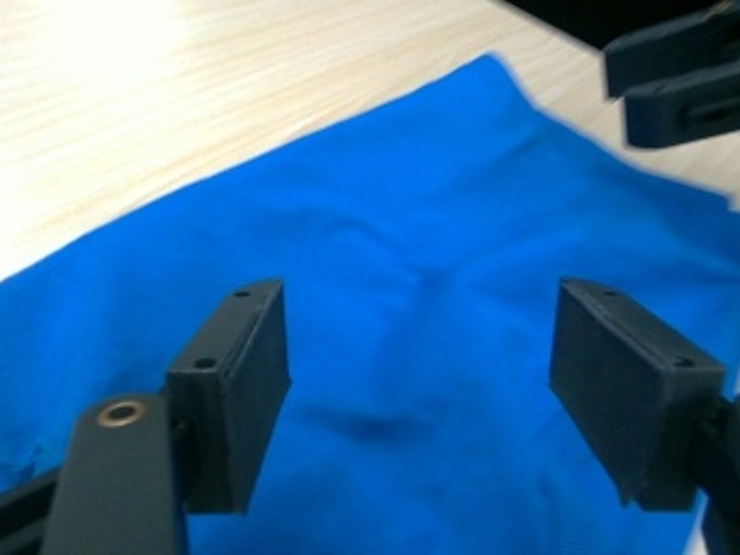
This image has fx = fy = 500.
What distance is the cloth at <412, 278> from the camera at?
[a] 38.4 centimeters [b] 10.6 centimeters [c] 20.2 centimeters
[c]
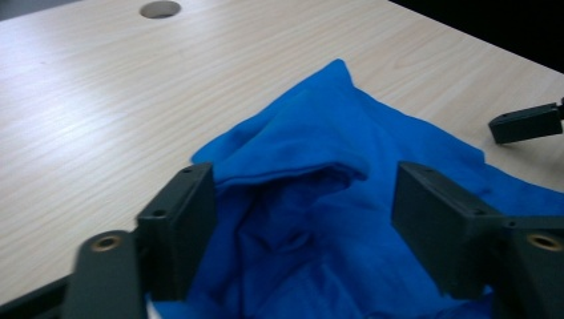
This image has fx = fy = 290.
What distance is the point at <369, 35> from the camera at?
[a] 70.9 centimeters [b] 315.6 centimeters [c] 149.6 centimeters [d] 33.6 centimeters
[d]
